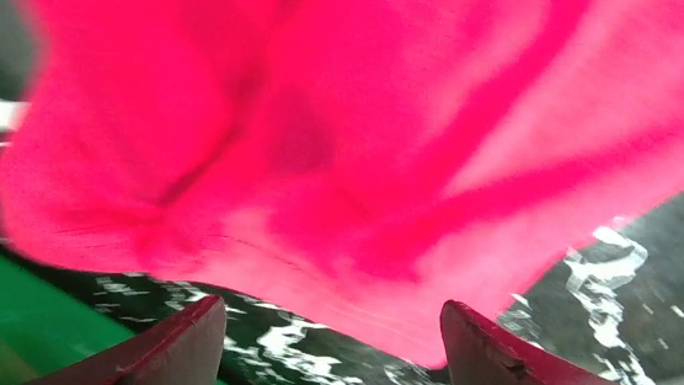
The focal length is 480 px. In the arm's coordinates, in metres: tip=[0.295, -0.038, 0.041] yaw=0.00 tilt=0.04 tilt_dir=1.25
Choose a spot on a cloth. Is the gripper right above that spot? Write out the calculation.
Cloth: pixel (354, 135)
Where the gripper would land: (332, 240)
Gap right in the image ≈ 0.006 m
Gap up in the image ≈ 0.044 m
Image right, in the arm's axes = (cos(yaw), sin(yaw)) = (cos(0.00), sin(0.00)) = (1.000, 0.000)
Image up, in the arm's axes = (-sin(yaw), cos(yaw)) = (0.000, 1.000)
Move = gap right × image right + gap up × image up = 0.006 × (1.000, 0.000) + 0.044 × (0.000, 1.000) = (0.006, 0.044) m
New position = tip + move = (0.295, -0.038) + (0.006, 0.044) = (0.301, 0.006) m
Distance to move = √(0.006² + 0.044²) = 0.044 m
Lined up (within 0.02 m)? 0.044 ≥ 0.02, so no
